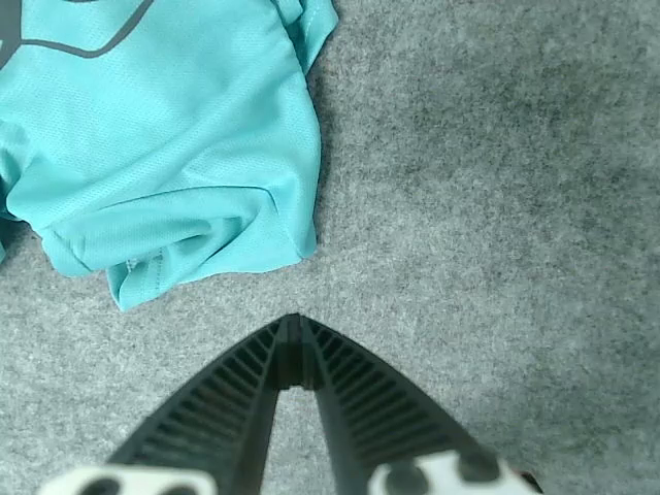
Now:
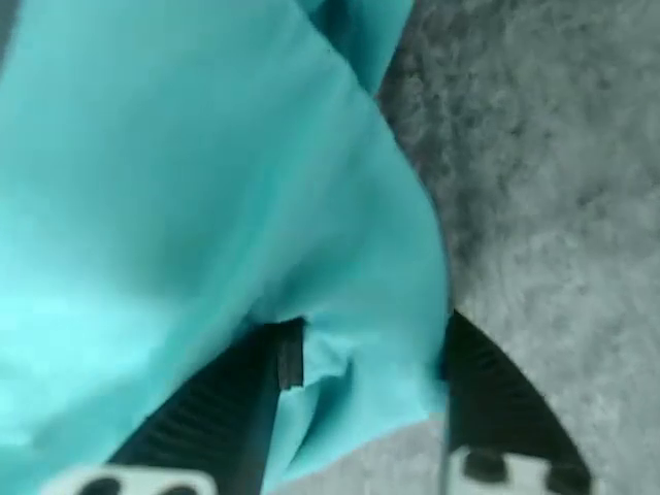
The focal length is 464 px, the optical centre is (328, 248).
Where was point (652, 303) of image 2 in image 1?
[441, 253]
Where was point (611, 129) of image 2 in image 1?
[427, 136]
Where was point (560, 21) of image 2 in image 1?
[408, 73]
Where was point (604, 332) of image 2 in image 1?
[411, 263]
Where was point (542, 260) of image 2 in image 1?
[381, 200]
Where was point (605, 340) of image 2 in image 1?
[411, 269]
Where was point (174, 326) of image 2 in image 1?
[181, 131]
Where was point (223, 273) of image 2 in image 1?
[212, 113]
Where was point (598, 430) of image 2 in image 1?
[400, 339]
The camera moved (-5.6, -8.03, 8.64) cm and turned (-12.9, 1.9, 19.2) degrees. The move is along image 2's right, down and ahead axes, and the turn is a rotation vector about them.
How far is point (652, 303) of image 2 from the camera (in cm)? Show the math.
In image 1: (441, 253)
Lens distortion: small
With the camera's turn undone = (441, 253) rotated by (12.9, -1.9, -19.2) degrees = (406, 113)
Parallax in x = 406 − 652 = -246 px
Pixels from centre = 406 − 328 = 78 px
Depth = (focal length × move right − pixels from centre × move ahead) / parallax = (464 × (-5.6) − 78 × 8.64) / (-246) = (-2598.4 − 673.92) / (-246) = -3272.32 / (-246) = 13.3 cm
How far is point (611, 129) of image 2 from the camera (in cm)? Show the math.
In image 1: (427, 136)
Lens distortion: small
With the camera's turn undone = (427, 136) rotated by (12.9, -1.9, -19.2) degrees = (355, -7)
Parallax in x = 355 − 611 = -256 px
Pixels from centre = 355 − 328 = 27 px
Depth = (focal length × move right − pixels from centre × move ahead) / parallax = (464 × (-5.6) − 27 × 8.64) / (-256) = (-2598.4 − 233.28) / (-256) = -2831.68 / (-256) = 11.1 cm
